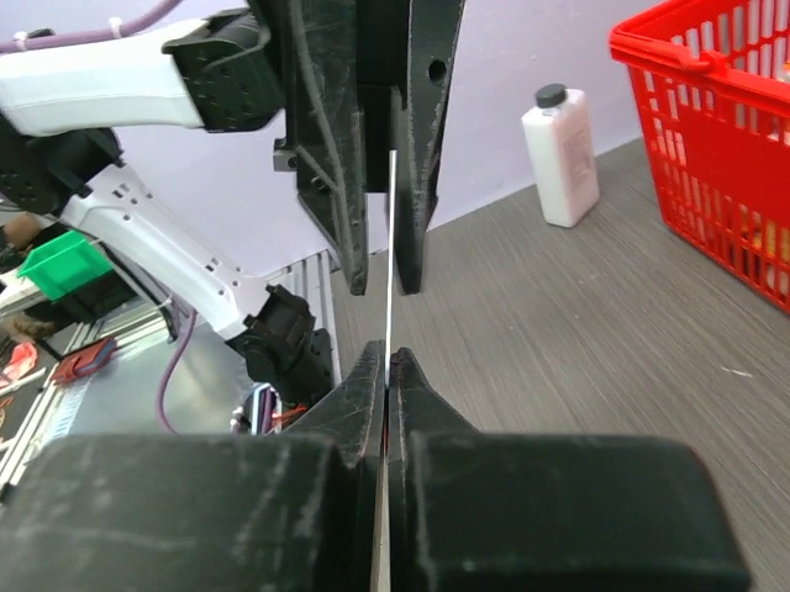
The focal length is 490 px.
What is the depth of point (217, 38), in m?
0.276
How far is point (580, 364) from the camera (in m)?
0.492
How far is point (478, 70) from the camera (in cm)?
70.6
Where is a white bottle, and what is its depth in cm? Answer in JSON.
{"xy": [556, 123], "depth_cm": 55.6}
